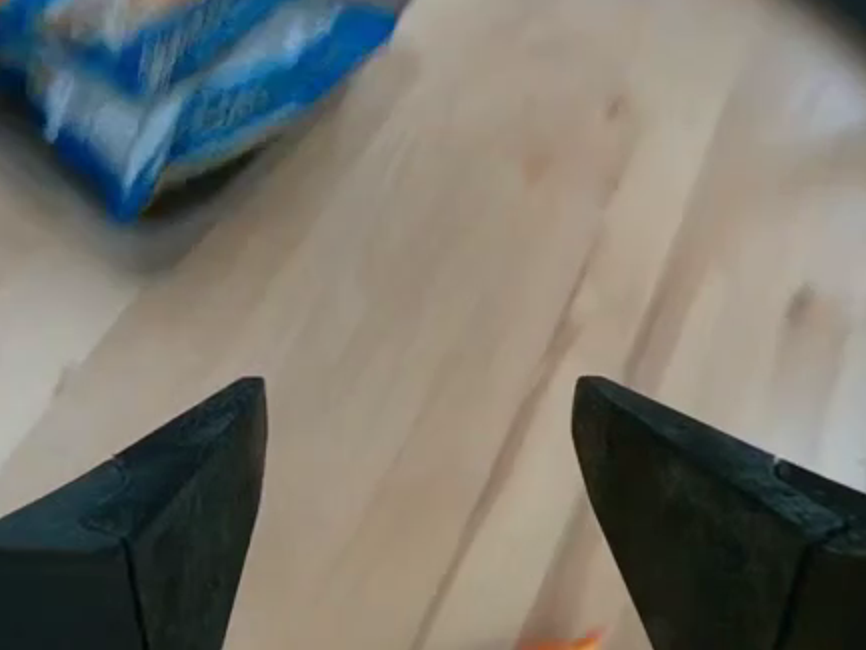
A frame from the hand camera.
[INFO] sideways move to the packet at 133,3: left: 0.09m
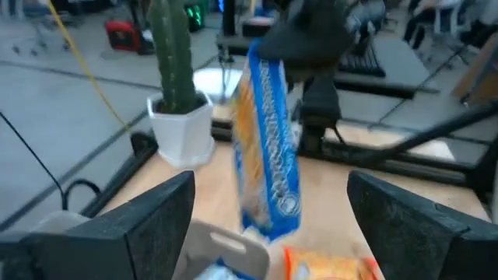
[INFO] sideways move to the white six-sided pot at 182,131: left: 0.15m
